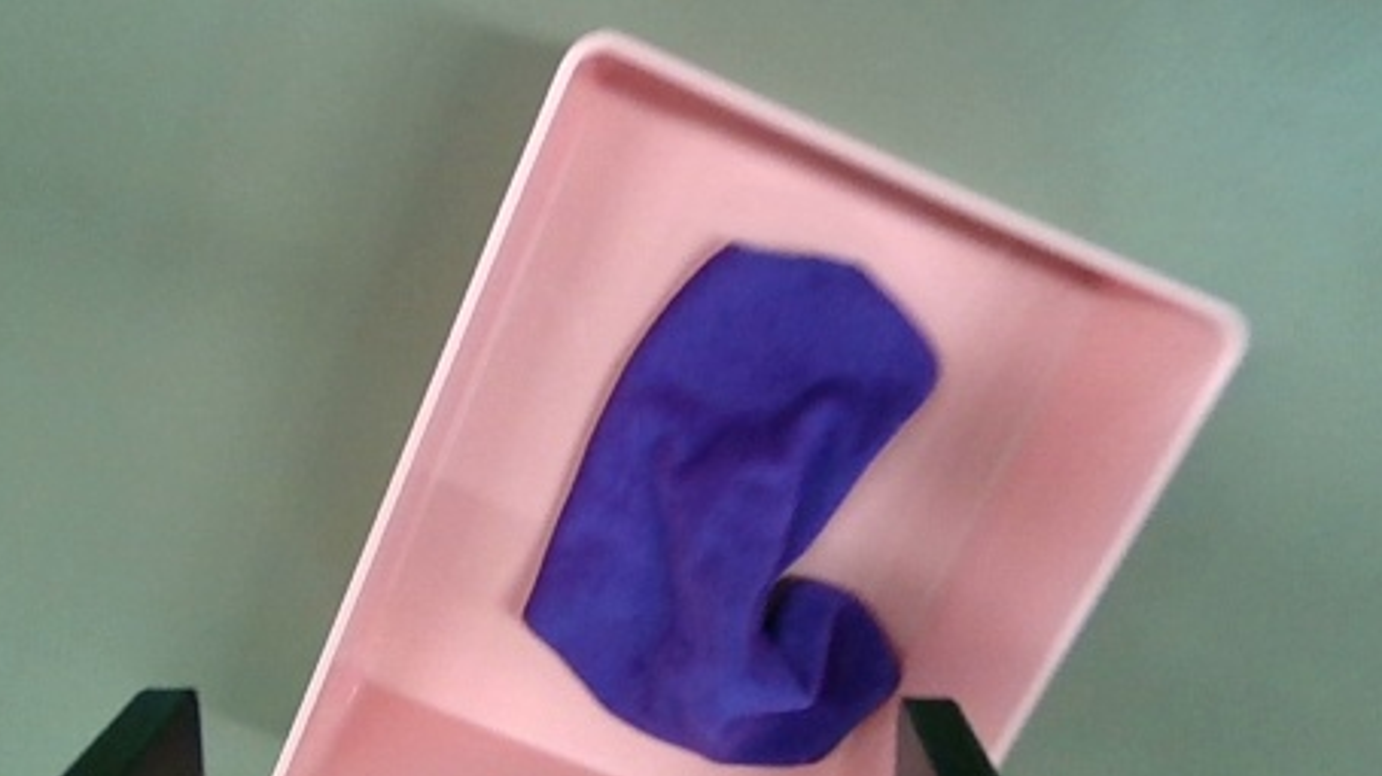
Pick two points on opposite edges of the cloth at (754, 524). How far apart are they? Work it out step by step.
Physical span ≈ 21.9 cm
Endpoints: (676, 742), (847, 267)
Span in the image = √((847 - 676)² + (742 - 267)²) = 505 px
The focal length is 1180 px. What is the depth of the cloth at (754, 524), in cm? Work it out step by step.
Distance from the camera = focal length · physical span / span in the image = 1180 · 21.9 / 505 = 51.2 cm
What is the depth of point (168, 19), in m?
0.47
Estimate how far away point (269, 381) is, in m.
0.50
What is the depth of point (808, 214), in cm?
47.8
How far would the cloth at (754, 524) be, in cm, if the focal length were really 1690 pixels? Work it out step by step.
Distance from the camera = focal length · physical span / span in the image = 1690 · 21.9 / 505 = 73.3 cm
